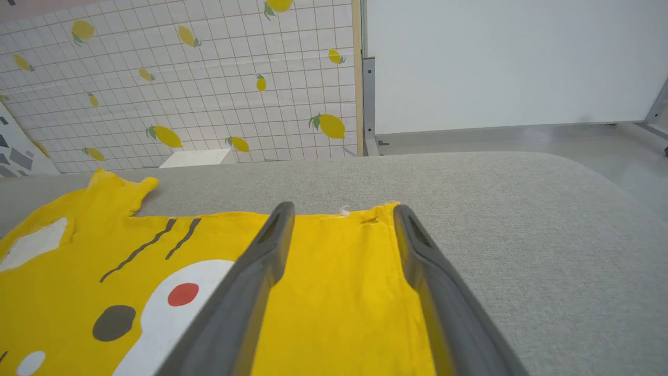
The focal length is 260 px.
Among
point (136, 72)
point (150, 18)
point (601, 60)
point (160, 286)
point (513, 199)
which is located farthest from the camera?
point (601, 60)

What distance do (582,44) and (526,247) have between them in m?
1.051

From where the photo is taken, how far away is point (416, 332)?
0.172 meters

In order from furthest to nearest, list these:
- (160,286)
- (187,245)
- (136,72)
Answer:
(136,72), (187,245), (160,286)

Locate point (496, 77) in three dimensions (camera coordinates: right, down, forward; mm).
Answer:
(582, -395, 918)

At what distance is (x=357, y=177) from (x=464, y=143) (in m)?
0.925

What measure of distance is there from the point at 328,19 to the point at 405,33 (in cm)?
30.5

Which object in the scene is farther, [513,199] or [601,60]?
[601,60]

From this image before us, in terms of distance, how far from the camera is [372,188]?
31.6cm

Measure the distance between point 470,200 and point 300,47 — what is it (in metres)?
0.656

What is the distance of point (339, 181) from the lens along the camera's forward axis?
0.336m

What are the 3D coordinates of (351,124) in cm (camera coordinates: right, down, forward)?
(5.7, -20.9, 86.4)

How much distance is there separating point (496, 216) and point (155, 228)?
0.360 m

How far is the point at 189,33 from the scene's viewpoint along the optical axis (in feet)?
2.353

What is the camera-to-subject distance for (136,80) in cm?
79.9

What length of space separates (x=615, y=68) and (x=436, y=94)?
633 millimetres

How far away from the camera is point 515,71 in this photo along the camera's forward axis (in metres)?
0.902

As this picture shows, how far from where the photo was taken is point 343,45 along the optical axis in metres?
0.725

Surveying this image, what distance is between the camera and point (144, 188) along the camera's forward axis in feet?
1.070

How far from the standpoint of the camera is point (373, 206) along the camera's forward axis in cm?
28.6

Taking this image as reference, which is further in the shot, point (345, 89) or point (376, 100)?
point (376, 100)

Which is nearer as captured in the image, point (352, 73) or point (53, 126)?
point (352, 73)

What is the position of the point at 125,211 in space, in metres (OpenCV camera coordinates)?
(-0.251, 0.029, 0.303)
